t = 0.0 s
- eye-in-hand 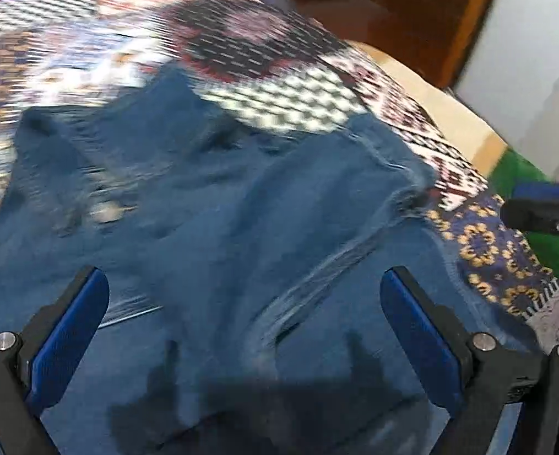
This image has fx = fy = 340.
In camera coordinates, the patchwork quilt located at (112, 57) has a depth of 0.32 metres.
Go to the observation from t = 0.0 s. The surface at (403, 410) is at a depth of 0.17 metres.
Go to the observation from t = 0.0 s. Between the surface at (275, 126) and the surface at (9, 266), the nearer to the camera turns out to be the surface at (9, 266).
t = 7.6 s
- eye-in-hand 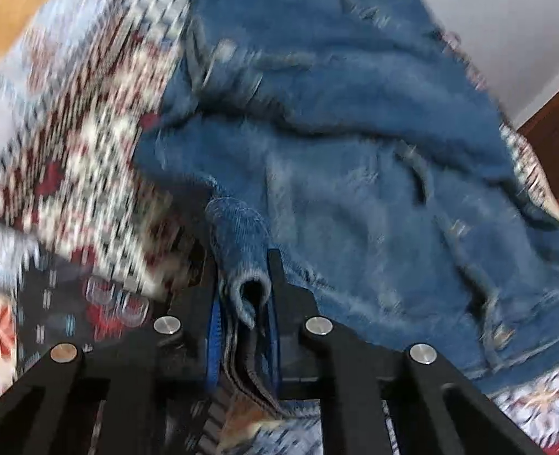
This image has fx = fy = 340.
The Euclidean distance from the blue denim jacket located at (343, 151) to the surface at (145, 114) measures 0.17 metres.
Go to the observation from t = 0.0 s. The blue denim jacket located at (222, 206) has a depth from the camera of 0.26 metres.
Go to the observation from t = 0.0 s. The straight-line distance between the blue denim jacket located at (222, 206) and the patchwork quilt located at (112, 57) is 0.23 metres.
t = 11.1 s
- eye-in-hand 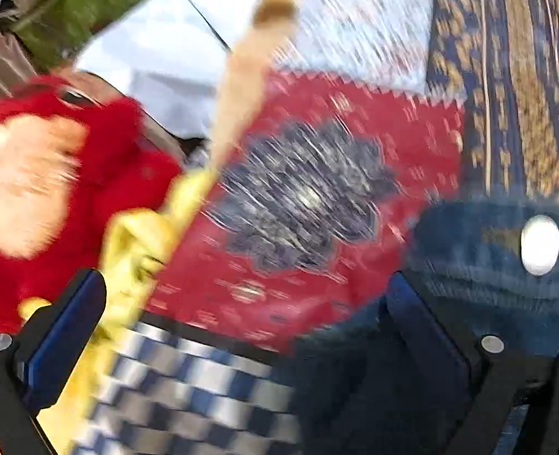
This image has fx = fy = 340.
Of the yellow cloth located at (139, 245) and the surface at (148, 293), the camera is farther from the yellow cloth located at (139, 245).
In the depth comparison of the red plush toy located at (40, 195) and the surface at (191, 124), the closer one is the red plush toy located at (40, 195).
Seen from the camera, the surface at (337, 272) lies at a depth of 0.16 metres.
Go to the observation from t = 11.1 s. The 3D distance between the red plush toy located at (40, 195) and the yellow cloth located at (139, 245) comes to 0.11 metres.
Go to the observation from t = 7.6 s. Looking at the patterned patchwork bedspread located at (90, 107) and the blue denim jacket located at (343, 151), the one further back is the blue denim jacket.
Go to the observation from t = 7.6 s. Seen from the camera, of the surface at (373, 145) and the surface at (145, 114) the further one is the surface at (373, 145).
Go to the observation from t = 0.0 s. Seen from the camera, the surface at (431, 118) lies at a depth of 0.35 metres.
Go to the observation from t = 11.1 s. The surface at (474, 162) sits 0.17 metres from the camera.
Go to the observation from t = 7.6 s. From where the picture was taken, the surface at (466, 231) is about 0.27 metres away.
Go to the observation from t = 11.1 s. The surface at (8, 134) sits 0.25 metres from the camera.
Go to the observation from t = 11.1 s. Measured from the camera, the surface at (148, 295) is 0.18 metres away.
